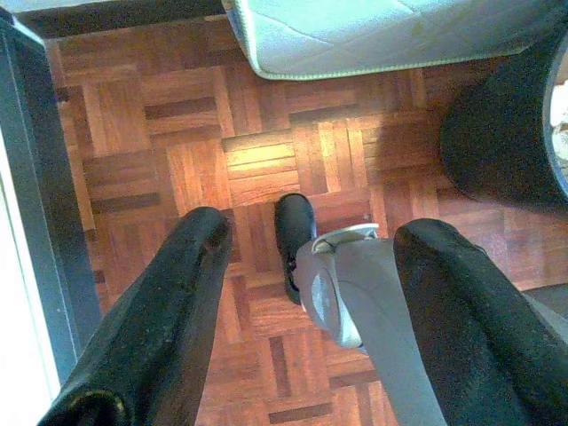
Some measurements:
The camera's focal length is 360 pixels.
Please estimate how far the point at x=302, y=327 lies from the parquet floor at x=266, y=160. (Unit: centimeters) 31.7 cm
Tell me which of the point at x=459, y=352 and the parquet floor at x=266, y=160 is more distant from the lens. the parquet floor at x=266, y=160
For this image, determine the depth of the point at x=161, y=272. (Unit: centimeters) 6.9 cm
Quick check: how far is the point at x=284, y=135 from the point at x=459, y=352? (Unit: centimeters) 59.3 cm
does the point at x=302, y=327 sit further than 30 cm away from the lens yes
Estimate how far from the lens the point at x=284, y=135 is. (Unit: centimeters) 63.8 cm
